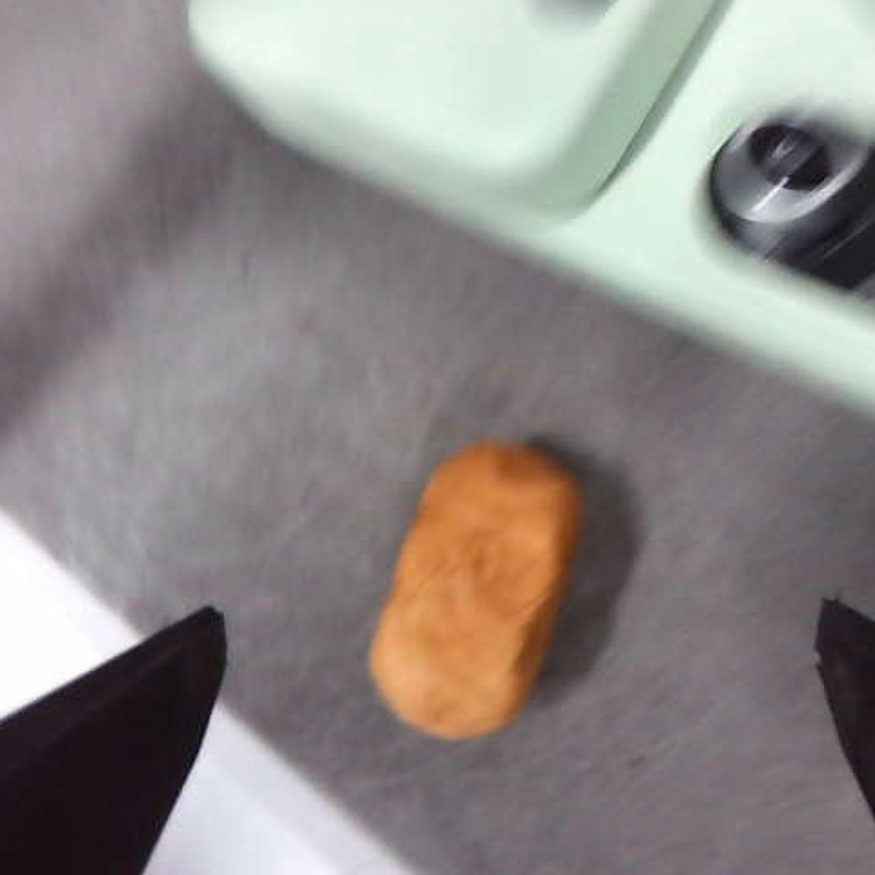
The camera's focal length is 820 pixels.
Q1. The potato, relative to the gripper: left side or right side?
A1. left

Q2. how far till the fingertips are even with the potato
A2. 101 mm

